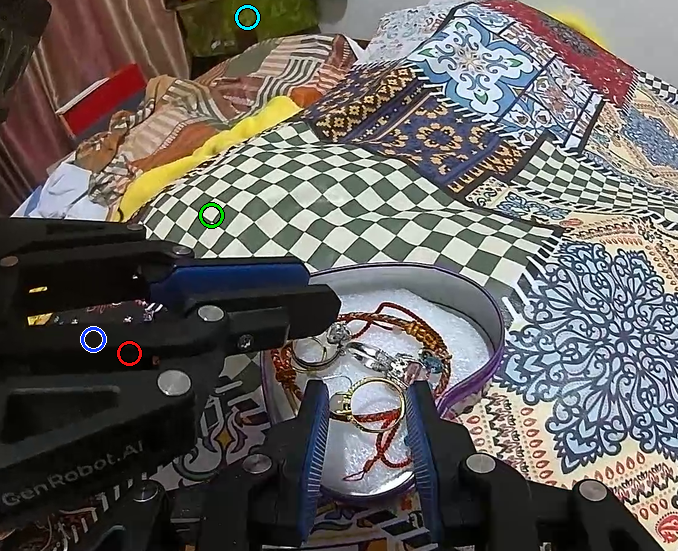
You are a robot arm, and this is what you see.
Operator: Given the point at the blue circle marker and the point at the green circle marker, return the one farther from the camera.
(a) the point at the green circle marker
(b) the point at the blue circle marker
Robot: a
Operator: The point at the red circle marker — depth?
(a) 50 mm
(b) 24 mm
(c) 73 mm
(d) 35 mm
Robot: c
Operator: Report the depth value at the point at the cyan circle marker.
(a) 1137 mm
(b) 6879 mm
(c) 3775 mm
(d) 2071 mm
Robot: a
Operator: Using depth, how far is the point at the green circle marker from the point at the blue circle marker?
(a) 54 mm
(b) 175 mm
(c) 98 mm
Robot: b
